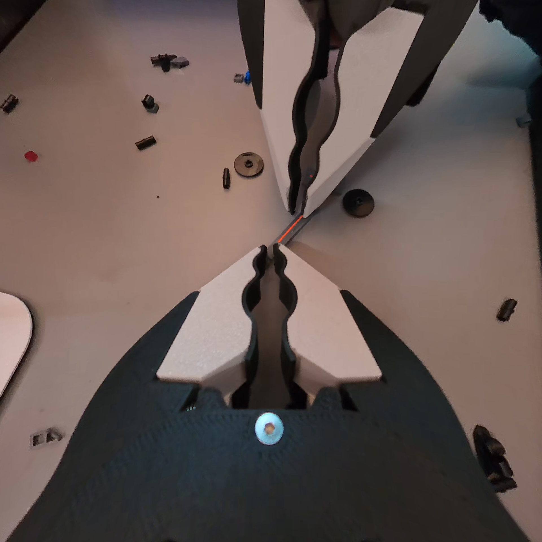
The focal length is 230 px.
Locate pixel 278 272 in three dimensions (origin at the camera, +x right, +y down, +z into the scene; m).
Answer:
(0.004, 0.001, 0.126)

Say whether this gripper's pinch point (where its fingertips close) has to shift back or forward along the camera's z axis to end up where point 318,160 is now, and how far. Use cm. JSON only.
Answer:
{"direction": "back", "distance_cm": 2.5}

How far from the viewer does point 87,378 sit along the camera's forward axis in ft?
0.462

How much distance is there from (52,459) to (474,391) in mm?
251

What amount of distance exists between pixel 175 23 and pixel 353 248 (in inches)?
11.80

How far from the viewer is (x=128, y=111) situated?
203 millimetres

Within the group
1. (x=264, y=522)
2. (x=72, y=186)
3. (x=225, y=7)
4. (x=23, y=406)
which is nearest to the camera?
(x=264, y=522)

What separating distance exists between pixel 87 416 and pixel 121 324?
11.0cm

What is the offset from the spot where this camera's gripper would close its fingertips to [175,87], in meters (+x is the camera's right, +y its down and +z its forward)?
(-0.089, -0.155, 0.060)

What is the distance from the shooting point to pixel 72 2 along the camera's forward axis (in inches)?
9.74

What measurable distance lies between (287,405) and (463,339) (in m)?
0.121

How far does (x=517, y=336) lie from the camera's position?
148mm

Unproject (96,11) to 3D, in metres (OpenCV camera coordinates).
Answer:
(-0.187, -0.278, 0.244)

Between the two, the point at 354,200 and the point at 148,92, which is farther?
the point at 148,92

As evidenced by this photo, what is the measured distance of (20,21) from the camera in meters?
0.236

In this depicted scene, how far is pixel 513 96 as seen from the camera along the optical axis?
0.687 feet

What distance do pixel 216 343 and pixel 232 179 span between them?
14.8cm

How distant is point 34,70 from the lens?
0.218m

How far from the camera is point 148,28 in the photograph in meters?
0.236

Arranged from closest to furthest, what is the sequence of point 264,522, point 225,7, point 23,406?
point 264,522 → point 23,406 → point 225,7

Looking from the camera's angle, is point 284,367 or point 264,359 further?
point 264,359

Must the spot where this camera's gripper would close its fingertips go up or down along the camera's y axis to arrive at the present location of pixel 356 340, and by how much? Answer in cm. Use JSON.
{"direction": "down", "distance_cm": 3.8}

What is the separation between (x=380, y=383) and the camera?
0.062 m

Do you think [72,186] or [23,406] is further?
[72,186]

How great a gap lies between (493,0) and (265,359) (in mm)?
302

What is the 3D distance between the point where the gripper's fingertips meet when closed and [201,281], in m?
0.054

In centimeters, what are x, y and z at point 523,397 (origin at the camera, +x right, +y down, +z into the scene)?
(15.3, 7.7, 13.8)
